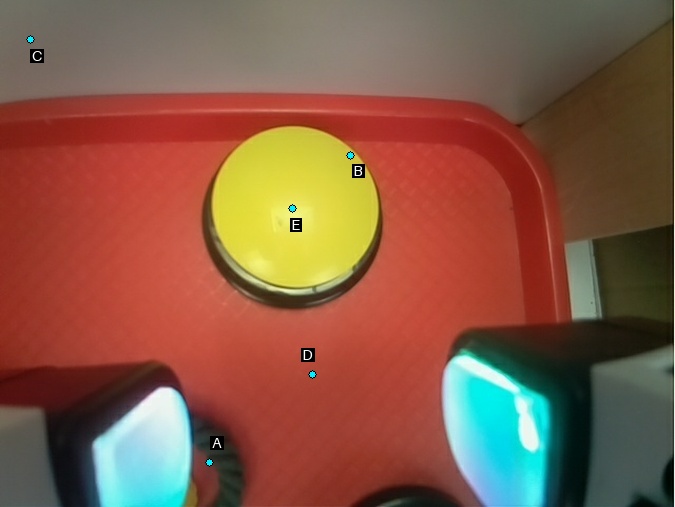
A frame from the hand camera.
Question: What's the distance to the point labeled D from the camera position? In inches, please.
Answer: 6.7 inches

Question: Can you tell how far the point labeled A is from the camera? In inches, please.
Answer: 6.2 inches

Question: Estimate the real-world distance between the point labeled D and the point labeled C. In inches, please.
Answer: 7.5 inches

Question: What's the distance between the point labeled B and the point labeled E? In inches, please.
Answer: 1.4 inches

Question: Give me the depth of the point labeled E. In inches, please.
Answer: 5.6 inches

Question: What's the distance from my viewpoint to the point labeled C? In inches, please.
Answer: 4.8 inches

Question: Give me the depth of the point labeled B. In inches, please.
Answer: 5.9 inches

